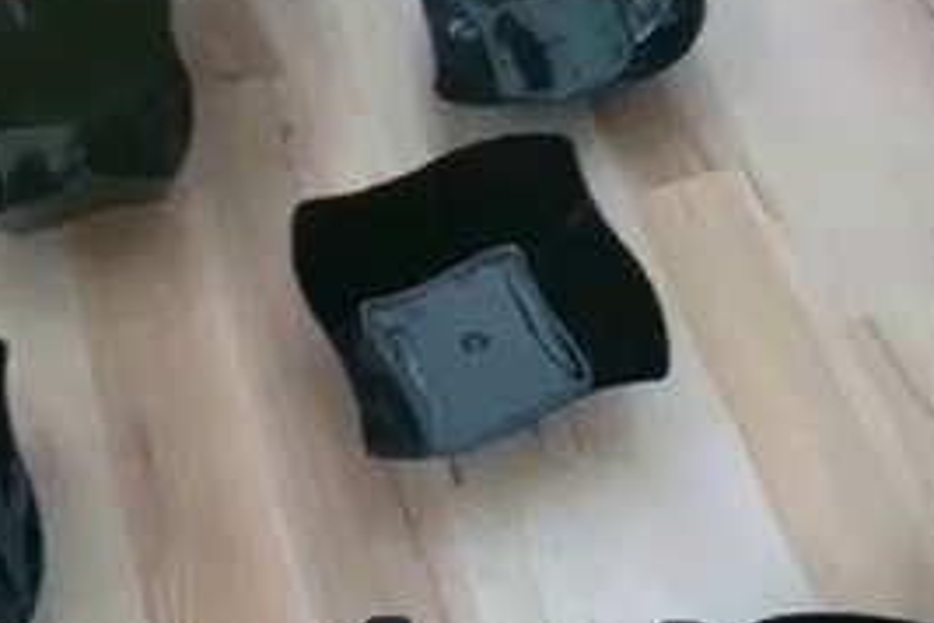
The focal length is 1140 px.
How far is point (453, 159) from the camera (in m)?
0.327
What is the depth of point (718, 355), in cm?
33.9
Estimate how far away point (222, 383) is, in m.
0.338
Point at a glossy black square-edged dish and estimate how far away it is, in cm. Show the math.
Position in the image: (477, 288)
Opposite edges: (430, 165), (529, 426)
Apparent size = sqrt((529 - 430)**2 + (426 - 165)**2) = 279 px
Real size ~ 8.1 cm
Depth = focal length * real size / apparent size = 1140 * 8.1 / 279 = 33.1 cm
